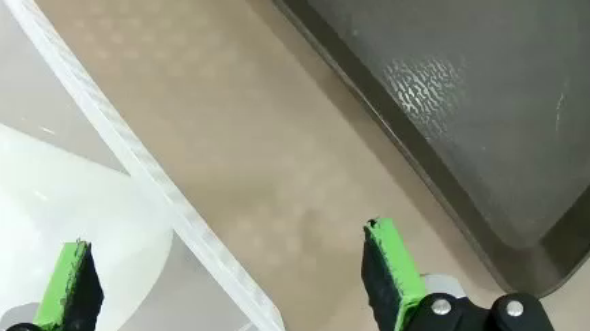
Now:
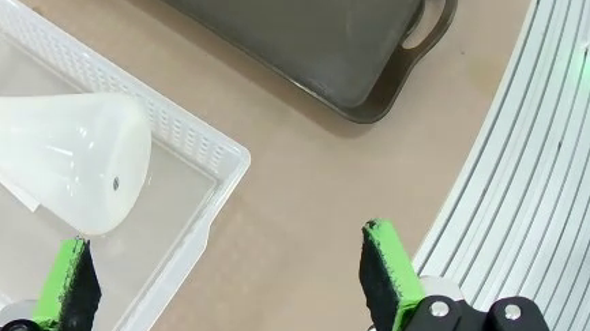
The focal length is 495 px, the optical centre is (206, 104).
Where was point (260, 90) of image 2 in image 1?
[385, 181]
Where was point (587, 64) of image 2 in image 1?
out of view
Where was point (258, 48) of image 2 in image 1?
[404, 107]
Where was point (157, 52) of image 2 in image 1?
[234, 68]
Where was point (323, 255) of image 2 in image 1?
out of view
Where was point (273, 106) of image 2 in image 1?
[395, 214]
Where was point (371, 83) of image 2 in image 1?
[556, 214]
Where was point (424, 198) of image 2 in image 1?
out of view
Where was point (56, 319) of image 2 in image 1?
on the gripper
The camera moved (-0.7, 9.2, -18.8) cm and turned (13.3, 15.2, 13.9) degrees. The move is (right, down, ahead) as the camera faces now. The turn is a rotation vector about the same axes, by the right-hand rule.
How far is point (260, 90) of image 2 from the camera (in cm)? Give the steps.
Same point in image 1: (385, 181)
Lens distortion: too large to triangulate
Depth ~ 43.1 cm
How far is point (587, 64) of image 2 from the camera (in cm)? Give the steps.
Same point in image 1: out of view, so can't triangulate
Depth ~ 61.7 cm
